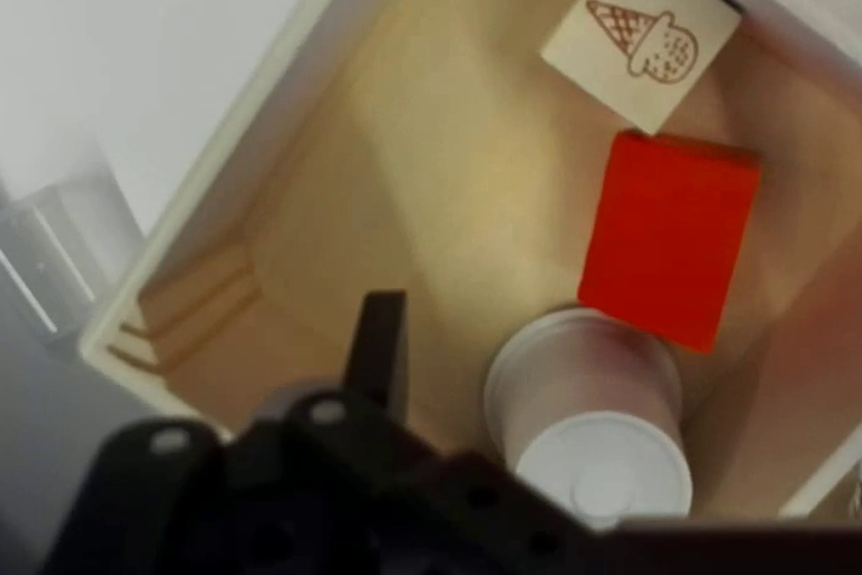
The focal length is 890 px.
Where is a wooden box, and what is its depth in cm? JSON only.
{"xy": [401, 164], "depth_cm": 22.3}
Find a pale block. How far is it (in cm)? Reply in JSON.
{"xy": [648, 24], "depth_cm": 18.2}
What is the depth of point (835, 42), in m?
0.165
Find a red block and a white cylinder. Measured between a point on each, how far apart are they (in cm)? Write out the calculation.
Red block: pixel (681, 182), depth ≈ 19.3 cm
White cylinder: pixel (584, 394), depth ≈ 19.2 cm
Gap in the image plane ≈ 5.1 cm
Depth gap = 19.3 − 19.2 = 0.1 cm
Straight-line distance = √(gap in the image plane² + depth gap²) = √(5.1² + 0.1²) = 5.1 cm
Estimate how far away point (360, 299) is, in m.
0.232
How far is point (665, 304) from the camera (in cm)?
19.9
